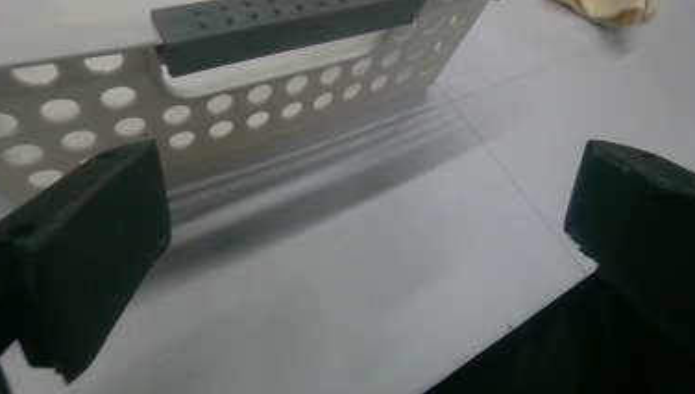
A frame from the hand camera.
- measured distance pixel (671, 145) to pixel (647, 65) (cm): 7
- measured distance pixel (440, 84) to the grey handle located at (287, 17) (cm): 14
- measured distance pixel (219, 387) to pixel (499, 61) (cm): 23
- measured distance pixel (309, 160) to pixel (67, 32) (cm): 11
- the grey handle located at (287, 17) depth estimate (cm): 10
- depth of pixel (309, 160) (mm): 182
